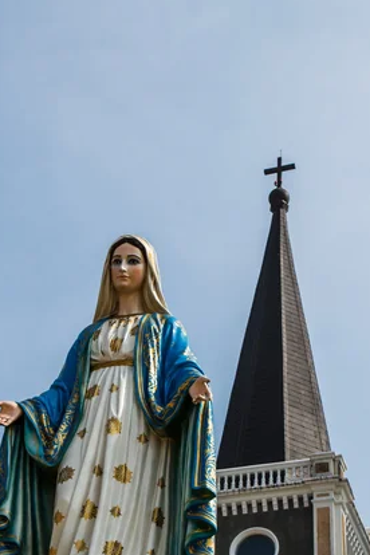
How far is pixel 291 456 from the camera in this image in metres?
76.2

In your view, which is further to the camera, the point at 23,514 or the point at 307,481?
the point at 307,481

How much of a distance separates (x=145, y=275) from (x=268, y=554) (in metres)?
55.9

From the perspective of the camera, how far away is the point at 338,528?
231 ft

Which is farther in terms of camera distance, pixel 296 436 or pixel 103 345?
pixel 296 436

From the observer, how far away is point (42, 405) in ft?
49.6

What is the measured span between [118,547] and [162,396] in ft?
4.21

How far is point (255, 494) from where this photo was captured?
239ft

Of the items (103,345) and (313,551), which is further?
(313,551)

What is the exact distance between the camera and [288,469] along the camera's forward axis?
73644mm

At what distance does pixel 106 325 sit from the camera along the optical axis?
1584 centimetres

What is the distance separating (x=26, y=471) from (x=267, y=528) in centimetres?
5725

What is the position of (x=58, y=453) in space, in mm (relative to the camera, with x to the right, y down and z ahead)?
(-705, 981, 14603)

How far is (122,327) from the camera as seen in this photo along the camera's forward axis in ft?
51.4

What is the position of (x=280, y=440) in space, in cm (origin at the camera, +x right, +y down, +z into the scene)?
(280, 477, 7684)

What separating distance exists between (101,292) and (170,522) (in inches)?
96.3

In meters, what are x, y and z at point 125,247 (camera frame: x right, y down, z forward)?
(-0.36, -0.18, 15.96)

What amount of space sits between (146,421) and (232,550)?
5746 centimetres

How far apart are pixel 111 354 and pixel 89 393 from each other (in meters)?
0.35

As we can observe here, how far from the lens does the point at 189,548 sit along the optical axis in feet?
45.0

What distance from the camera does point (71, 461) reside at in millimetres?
14525
